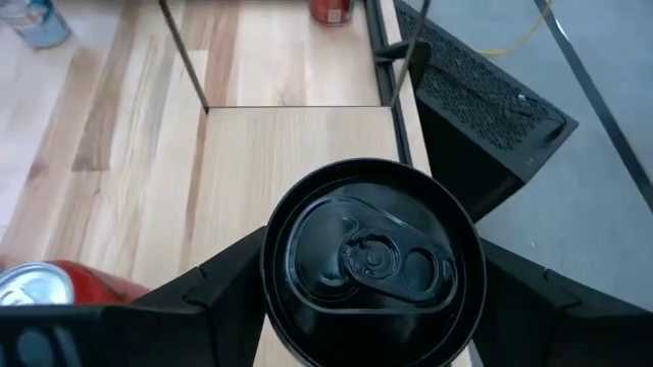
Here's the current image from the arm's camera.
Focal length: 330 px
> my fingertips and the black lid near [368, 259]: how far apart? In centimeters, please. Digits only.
3.8
